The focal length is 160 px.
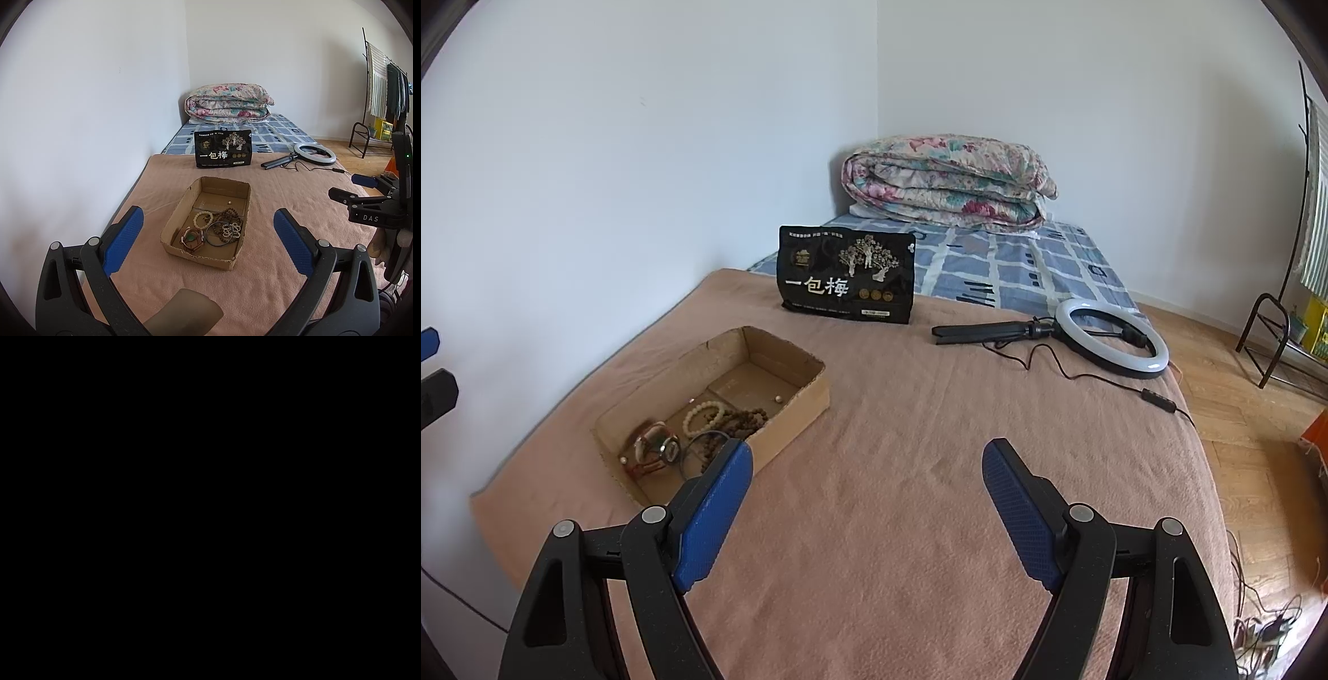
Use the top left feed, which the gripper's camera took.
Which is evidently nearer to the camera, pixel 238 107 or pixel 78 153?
pixel 78 153

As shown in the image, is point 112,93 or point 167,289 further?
point 112,93

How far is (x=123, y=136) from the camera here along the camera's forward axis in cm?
51.5

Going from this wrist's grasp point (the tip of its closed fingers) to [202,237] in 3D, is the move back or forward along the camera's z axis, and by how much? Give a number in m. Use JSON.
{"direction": "forward", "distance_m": 0.210}

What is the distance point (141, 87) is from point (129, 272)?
688mm

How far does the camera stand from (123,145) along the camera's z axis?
51.8 cm

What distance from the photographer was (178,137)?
41.56 inches

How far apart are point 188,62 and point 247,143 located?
4.273 feet

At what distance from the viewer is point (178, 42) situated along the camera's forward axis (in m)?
1.064

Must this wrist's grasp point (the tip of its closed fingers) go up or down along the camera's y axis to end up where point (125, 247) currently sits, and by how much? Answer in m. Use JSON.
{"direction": "down", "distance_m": 0.019}

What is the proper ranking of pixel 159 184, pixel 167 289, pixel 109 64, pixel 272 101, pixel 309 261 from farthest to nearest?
pixel 272 101 > pixel 159 184 > pixel 109 64 > pixel 167 289 > pixel 309 261

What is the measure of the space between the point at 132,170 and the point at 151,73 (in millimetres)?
493

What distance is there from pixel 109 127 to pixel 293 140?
0.994m

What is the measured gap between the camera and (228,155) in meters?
0.638

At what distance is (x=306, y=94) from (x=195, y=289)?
6.582 feet

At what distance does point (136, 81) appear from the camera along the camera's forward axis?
560mm

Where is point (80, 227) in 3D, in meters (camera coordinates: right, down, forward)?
(-0.330, 0.166, 0.289)

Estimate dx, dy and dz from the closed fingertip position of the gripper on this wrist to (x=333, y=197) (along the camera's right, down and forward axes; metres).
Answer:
(0.179, 0.013, 0.038)

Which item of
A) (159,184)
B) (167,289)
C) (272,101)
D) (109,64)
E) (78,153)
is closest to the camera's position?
(167,289)

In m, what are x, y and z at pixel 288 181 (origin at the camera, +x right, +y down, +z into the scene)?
(0.308, 0.069, 0.543)

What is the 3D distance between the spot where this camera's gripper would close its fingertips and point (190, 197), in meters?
0.335

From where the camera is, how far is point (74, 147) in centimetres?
28.8

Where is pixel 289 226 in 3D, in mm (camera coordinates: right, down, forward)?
(54, 42, 88)

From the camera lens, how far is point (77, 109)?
285 millimetres

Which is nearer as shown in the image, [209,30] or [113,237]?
[113,237]

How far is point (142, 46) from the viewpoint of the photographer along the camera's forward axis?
54.1 cm

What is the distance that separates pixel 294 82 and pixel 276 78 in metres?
0.226
